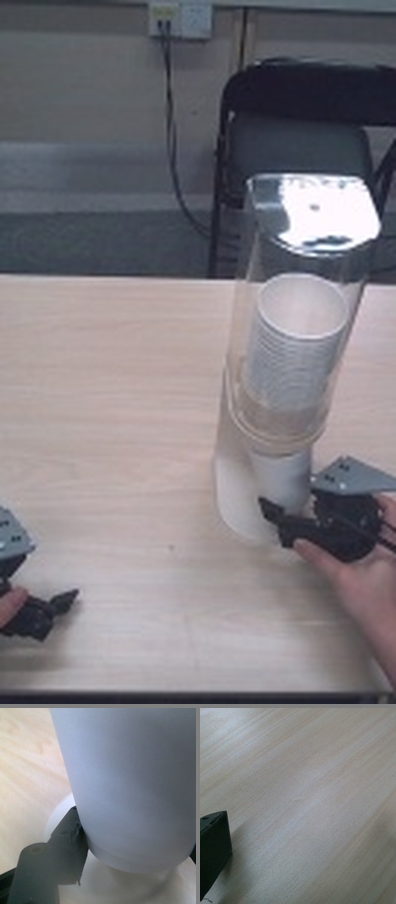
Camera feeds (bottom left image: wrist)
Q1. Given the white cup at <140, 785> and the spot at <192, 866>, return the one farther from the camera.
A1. The spot at <192, 866>.

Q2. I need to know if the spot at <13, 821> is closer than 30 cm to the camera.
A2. Yes.

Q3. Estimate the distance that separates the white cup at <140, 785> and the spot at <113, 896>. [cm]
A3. ~8.7 cm.

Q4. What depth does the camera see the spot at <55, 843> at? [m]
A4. ~0.072 m.

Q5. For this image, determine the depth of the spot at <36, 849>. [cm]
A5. ~6.8 cm.

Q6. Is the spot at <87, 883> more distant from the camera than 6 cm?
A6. Yes.

